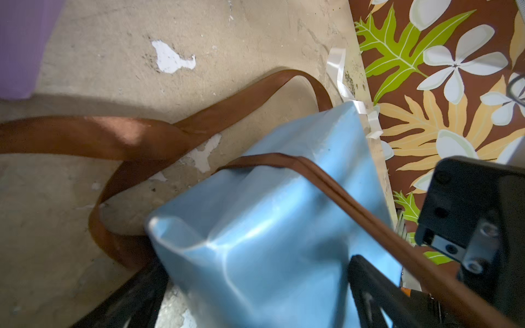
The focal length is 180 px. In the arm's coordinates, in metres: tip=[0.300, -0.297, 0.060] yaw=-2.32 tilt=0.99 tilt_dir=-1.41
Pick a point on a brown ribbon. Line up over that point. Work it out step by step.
Brown ribbon: pixel (148, 144)
Spot straight below the gripper: (261, 266)
Offset right in the picture ≈ -0.051 m
Offset up in the picture ≈ 0.061 m
Picture right, in the arm's axes = (cos(yaw), sin(yaw)) = (cos(-2.32), sin(-2.32)) = (-0.681, -0.732)
Picture up, in the arm's axes = (-sin(yaw), cos(yaw)) = (0.732, -0.681)
Move = offset right × picture right + offset up × picture up = -0.051 × (-0.681, -0.732) + 0.061 × (0.732, -0.681) = (0.079, -0.004) m
Goal = tip + move = (0.300, -0.297) + (0.079, -0.004) = (0.379, -0.301) m
Distance to move = √(0.079² + (-0.004)²) = 0.079 m
Lined up to begin with (within 0.02 m)? 0.079 ≥ 0.02, so no
